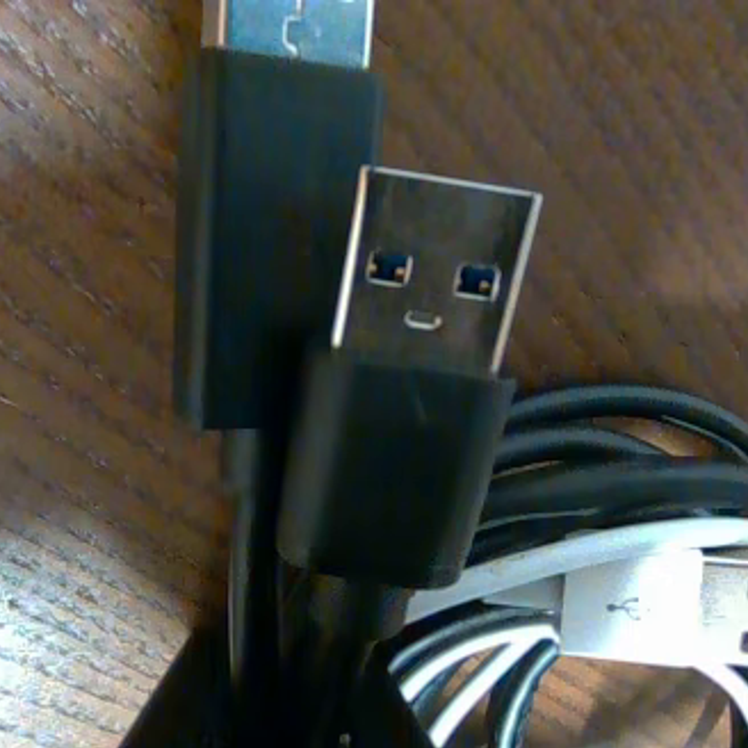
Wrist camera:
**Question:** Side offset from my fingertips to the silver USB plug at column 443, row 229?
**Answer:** Measured sideways from the fingers, the position of the silver USB plug at column 443, row 229 is 13 mm right.

